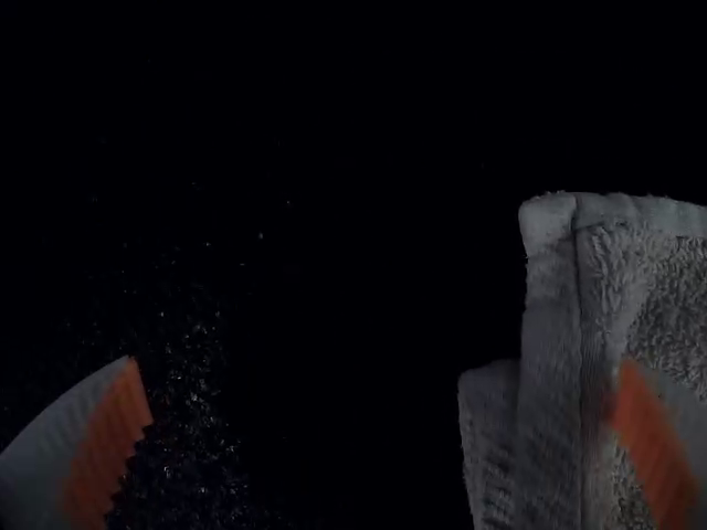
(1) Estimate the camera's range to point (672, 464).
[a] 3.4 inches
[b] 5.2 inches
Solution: a
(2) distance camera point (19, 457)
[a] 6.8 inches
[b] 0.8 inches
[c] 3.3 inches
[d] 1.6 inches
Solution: c
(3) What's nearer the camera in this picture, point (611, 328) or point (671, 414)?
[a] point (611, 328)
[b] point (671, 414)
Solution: b
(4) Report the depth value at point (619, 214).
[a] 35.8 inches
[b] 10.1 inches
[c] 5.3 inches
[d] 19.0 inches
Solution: c
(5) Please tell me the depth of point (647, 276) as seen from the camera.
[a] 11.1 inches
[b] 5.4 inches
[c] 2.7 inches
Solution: b
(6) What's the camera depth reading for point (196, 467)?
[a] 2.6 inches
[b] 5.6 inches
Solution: b
